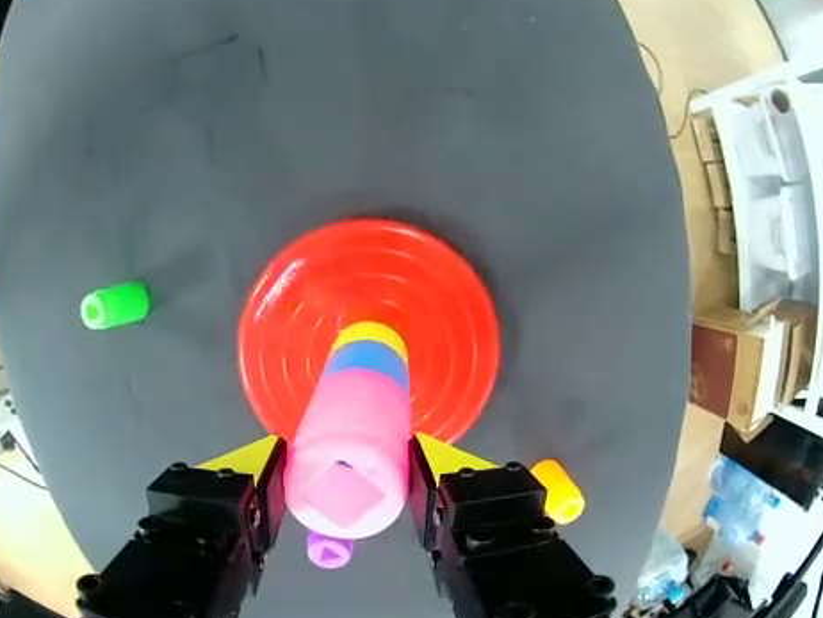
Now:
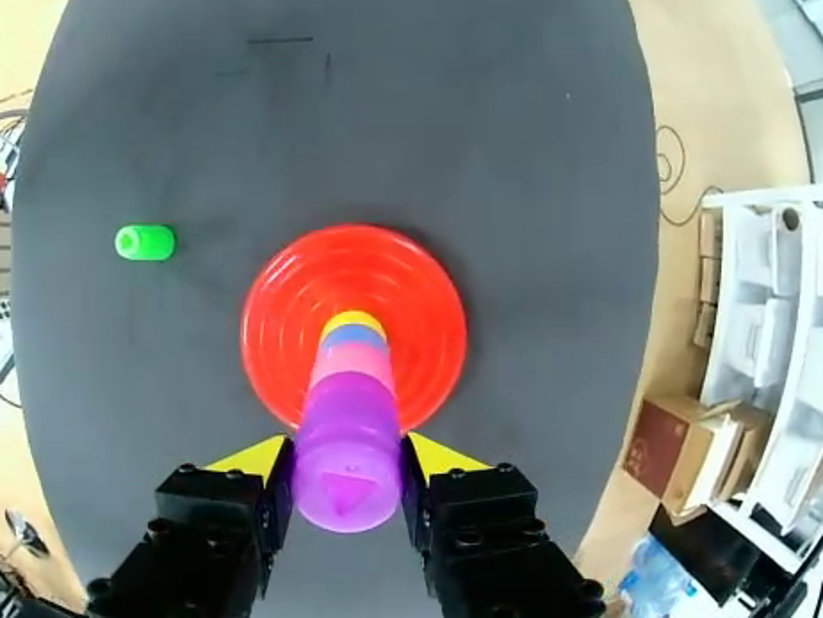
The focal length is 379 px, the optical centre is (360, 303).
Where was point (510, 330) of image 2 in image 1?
[542, 294]
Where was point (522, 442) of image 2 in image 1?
[587, 411]
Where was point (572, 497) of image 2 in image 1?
[649, 455]
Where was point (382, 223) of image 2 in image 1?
[366, 212]
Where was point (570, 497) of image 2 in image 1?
[647, 455]
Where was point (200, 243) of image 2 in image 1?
[176, 291]
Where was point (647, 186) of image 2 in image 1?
[645, 94]
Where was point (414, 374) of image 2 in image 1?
[447, 373]
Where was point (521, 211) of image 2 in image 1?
[518, 157]
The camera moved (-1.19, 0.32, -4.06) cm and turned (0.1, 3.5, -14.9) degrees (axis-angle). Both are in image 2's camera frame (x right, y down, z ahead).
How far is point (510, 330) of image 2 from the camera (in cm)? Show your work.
In image 1: (542, 294)
Lens distortion: too large to triangulate
Estimated depth ≈ 29.2 cm
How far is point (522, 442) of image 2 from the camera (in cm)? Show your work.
In image 1: (587, 411)
Lens distortion: too large to triangulate
Estimated depth ≈ 30.7 cm
